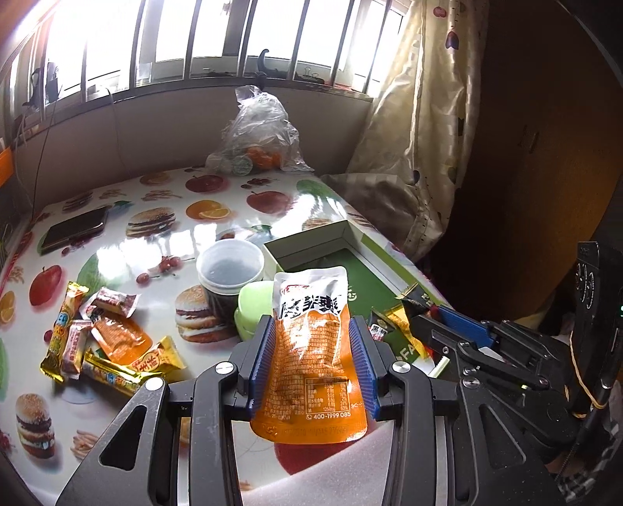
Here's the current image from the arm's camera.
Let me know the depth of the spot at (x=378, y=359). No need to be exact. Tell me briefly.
Close to 8 centimetres.

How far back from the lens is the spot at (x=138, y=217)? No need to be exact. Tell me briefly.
Depth: 34 centimetres.

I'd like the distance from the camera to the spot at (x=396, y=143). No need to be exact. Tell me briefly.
69 centimetres from the camera.

